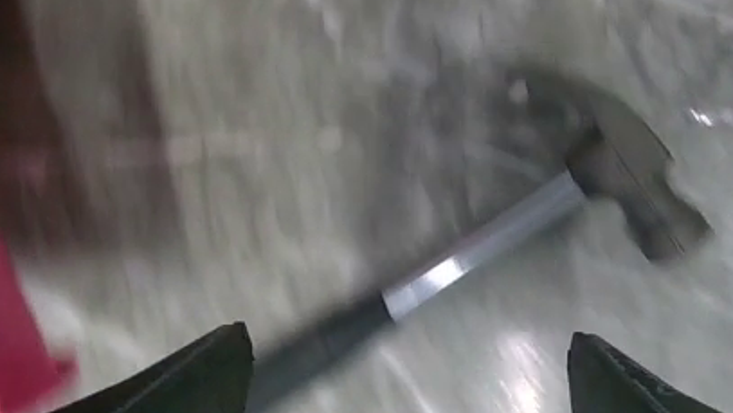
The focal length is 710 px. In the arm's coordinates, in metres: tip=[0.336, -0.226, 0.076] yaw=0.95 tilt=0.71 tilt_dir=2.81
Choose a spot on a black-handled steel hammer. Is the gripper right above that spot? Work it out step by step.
Black-handled steel hammer: pixel (485, 246)
Going straight down, the gripper lands at: (468, 282)
Offset right in the picture: about 0.005 m
Offset up in the picture: about 0.012 m
Picture right, in the arm's axes = (cos(yaw), sin(yaw)) = (cos(0.95), sin(0.95)) = (0.582, 0.813)
Picture up, in the arm's axes = (-sin(yaw), cos(yaw)) = (-0.813, 0.582)
Move = offset right * picture right + offset up * picture up = 0.005 * (0.582, 0.813) + 0.012 * (-0.813, 0.582) = (-0.007, 0.011) m
Goal = tip + move = (0.336, -0.226) + (-0.007, 0.011) = (0.329, -0.215) m
Distance to move = sqrt((-0.007)^2 + 0.011^2) = 0.013 m
Lined up (within 0.02 m)? 0.013 < 0.02, so yes
